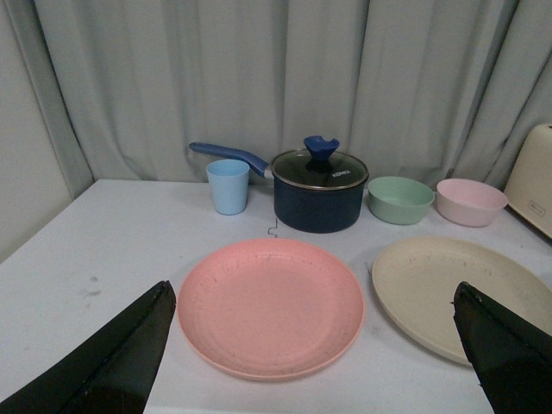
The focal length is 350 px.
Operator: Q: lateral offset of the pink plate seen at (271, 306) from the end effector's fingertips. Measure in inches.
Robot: Left 0.6 inches.
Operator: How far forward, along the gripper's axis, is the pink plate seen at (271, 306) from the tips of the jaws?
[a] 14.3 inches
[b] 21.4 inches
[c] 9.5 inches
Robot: [c]
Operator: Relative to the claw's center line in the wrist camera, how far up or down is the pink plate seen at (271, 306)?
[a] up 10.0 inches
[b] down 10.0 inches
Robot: [b]
